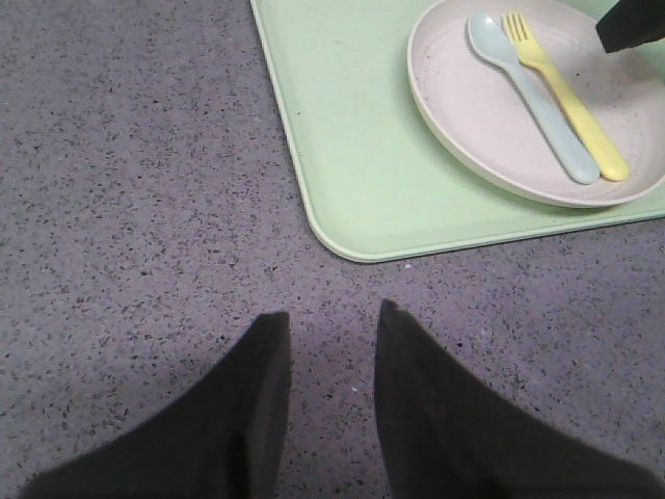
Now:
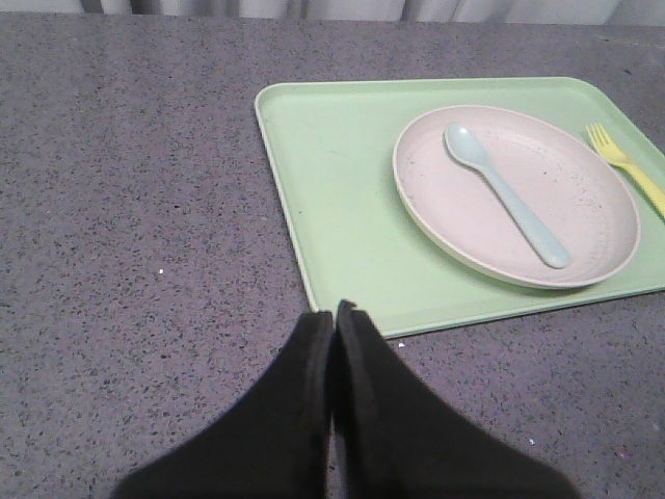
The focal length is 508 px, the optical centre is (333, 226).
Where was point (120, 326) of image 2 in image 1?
[93, 239]
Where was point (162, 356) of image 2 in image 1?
[142, 272]
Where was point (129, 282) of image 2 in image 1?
[102, 188]
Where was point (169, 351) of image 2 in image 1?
[150, 268]
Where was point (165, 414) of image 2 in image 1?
[147, 336]
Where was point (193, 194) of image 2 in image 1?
[175, 88]
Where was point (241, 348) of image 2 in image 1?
[231, 266]
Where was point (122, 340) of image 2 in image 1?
[96, 254]
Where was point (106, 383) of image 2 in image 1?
[79, 301]
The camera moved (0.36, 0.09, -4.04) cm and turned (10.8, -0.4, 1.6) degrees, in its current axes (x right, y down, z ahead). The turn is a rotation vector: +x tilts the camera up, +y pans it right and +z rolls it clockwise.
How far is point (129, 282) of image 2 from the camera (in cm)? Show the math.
Same point in image 1: (102, 188)
Lens distortion: small
With the camera's turn undone = (102, 188) rotated by (-10.8, 0.4, -1.6) degrees = (106, 290)
Shift in x = 106 - 129 = -23 px
Pixels from centre = 106 - 333 = -227 px
Depth = (focal length * move right - pixels from centre * move ahead) / shift = (508 * 0.36 - (-227) * (-4.04)) / (-23) = (182.88 - 917.08) / (-23) = -734.2 / (-23) = 31.9 cm
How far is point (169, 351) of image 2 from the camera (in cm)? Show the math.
Same point in image 1: (150, 268)
Lens distortion: small
With the camera's turn undone = (150, 268) rotated by (-10.8, 0.4, -1.6) degrees = (150, 372)
Shift in y = 372 - 351 = 21 px
Pixels from centre = 372 - 226 = 146 px
Depth = (focal length * move down - pixels from centre * move ahead) / shift = (508 * 0.09 - 146 * (-4.04)) / 21 = (45.72 - (-589.84)) / 21 = 635.56 / 21 = 30.3 cm
